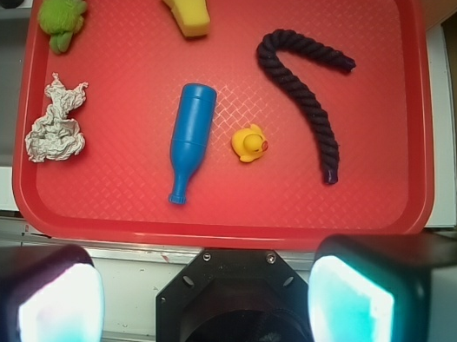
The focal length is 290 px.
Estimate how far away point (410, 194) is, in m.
0.282
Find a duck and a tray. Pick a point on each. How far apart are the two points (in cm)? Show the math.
Duck: at (249, 142), depth ≈ 27.8 cm
Tray: at (223, 223), depth ≈ 29.1 cm
Offset in the image plane ≈ 8.5 cm
Depth offset = 29.1 - 27.8 = 1.3 cm
Straight-line distance = sqrt(offset in the image plane^2 + depth offset^2) = sqrt(8.5^2 + 1.3^2) = 8.6 cm
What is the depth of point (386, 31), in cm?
29.9
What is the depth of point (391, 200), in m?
0.284
